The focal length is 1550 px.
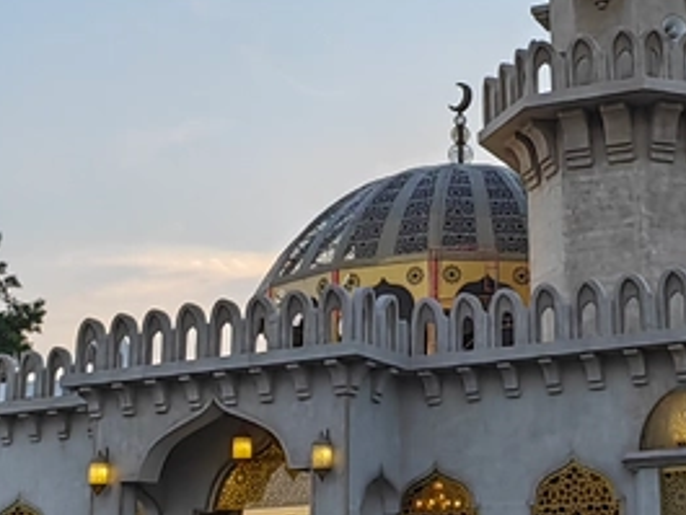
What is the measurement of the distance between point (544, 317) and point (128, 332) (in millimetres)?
5698

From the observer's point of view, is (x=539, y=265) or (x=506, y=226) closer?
(x=539, y=265)

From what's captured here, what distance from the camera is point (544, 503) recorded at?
62.9 ft

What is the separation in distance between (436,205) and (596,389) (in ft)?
31.8

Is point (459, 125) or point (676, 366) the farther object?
point (459, 125)

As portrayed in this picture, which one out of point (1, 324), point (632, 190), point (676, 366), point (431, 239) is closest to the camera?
point (676, 366)

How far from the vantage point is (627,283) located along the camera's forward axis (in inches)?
746

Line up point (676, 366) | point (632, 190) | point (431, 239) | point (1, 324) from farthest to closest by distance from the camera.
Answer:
point (1, 324), point (431, 239), point (632, 190), point (676, 366)

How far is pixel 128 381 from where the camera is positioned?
2093cm

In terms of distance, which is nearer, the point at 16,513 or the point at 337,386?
the point at 337,386

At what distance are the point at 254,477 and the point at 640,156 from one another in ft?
23.4

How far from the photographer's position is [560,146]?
2255 cm

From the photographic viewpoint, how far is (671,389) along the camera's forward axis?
1850 centimetres

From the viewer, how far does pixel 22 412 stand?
23.6 meters

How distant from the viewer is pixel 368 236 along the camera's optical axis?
28144 millimetres

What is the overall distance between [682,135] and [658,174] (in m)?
0.69

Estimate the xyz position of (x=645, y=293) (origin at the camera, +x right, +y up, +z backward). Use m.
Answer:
(3.67, -0.44, -18.69)

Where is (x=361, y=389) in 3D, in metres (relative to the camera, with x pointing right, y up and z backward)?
(0.23, -1.65, -19.51)

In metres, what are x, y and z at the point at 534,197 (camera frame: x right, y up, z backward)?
(2.91, 0.90, -23.43)

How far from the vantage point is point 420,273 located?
27080 millimetres

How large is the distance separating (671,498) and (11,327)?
24.7 meters

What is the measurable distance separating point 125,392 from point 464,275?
775 centimetres

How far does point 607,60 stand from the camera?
22079 mm
